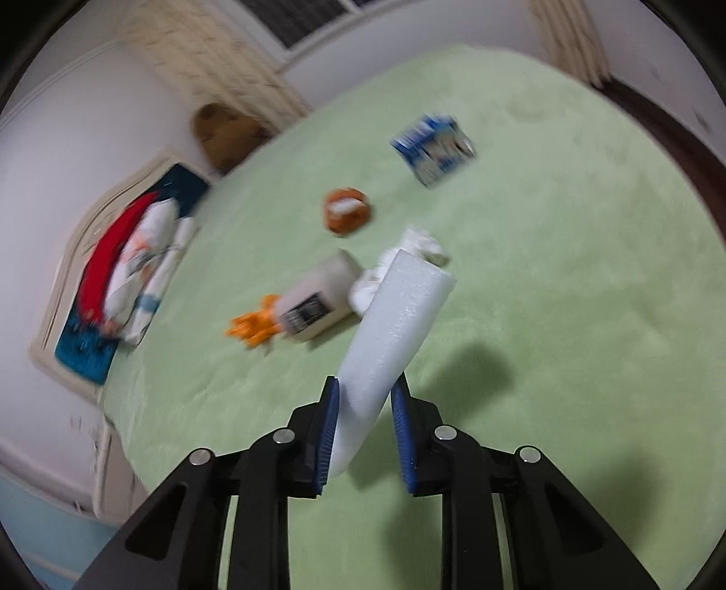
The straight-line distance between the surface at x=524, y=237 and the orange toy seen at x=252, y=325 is 26.1 centimetres.
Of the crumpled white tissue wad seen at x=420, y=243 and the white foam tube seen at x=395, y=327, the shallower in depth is the white foam tube.
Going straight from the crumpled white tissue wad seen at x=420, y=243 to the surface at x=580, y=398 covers 14.8 centimetres.
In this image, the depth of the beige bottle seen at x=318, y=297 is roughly 21.0 centimetres.
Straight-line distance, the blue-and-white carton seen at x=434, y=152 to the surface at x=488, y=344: 21.4 centimetres.
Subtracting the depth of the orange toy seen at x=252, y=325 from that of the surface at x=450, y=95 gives 11.6 centimetres.
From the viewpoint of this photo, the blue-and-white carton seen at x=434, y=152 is 25.3 centimetres away.
